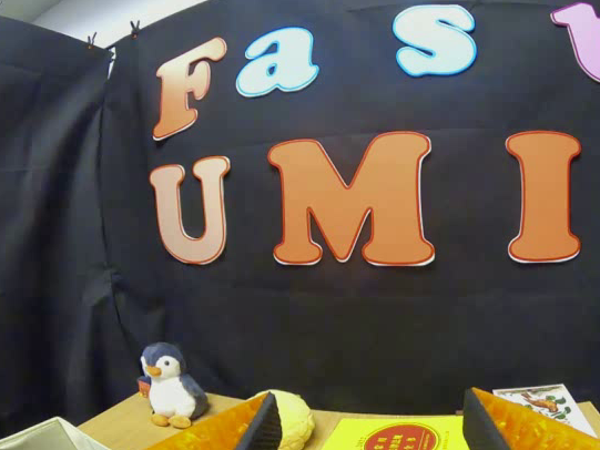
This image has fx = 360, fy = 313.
the yellow book at pixel column 392, row 449 distance from viewpoint (metres):
0.47
the surface at column 527, row 236 distance to camera (metres):
0.60
depth of the surface at column 572, row 381 (metres):
0.54
farther of the surface at column 396, row 337 and the surface at column 277, row 388:
surface at column 277, row 388
